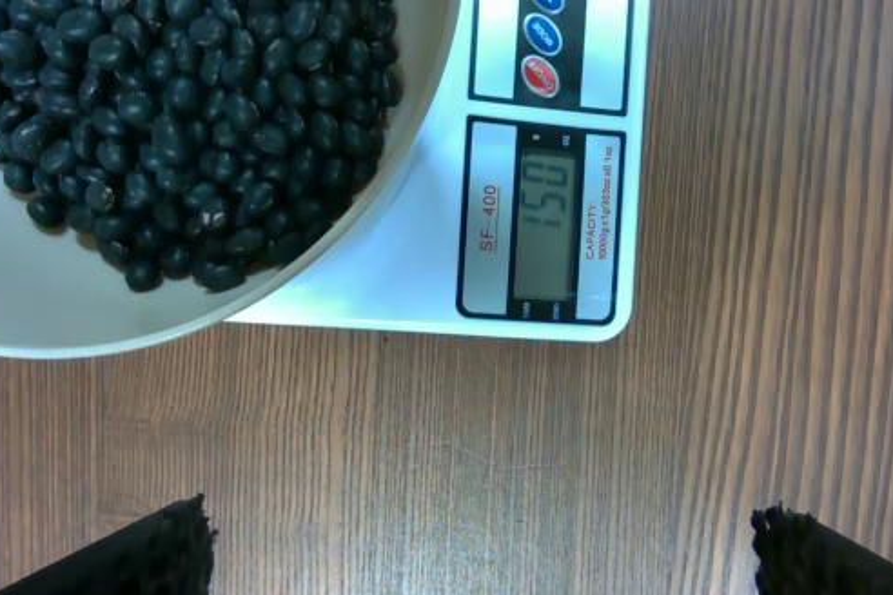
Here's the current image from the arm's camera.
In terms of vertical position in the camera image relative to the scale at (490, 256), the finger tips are further down.
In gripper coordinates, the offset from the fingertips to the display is 1.6 cm right, 0.1 cm up and 11.9 cm forward.
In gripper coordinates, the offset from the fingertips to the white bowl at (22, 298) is 11.7 cm left, 1.5 cm up and 6.2 cm forward.
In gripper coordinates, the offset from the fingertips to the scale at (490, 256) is 0.2 cm left, 0.6 cm up and 11.9 cm forward.
